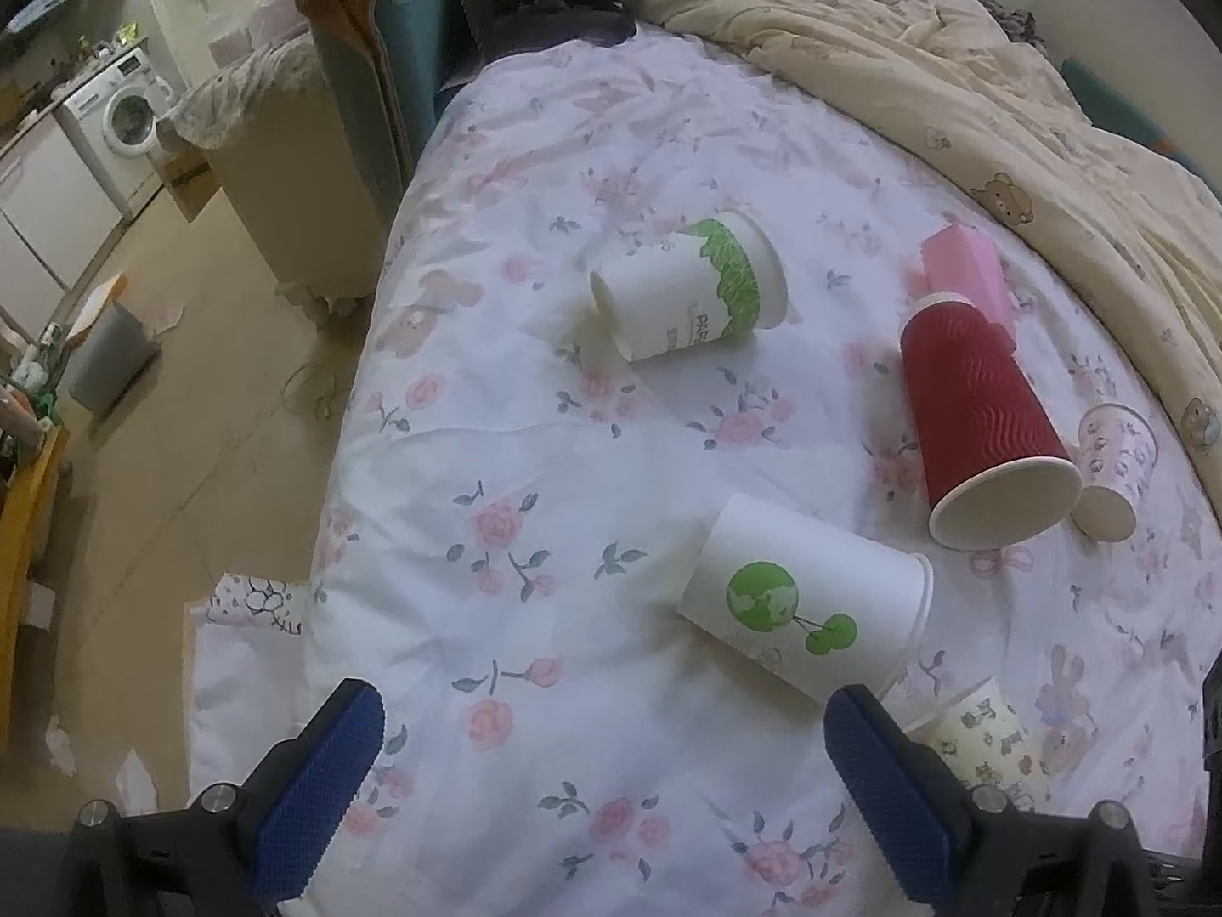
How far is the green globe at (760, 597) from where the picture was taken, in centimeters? 17
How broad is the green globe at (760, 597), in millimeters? 24
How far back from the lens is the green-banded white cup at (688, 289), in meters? 0.22
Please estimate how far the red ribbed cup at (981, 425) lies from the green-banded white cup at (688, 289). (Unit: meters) 0.15
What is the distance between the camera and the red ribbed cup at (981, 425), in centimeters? 19
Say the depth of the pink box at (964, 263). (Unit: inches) 10
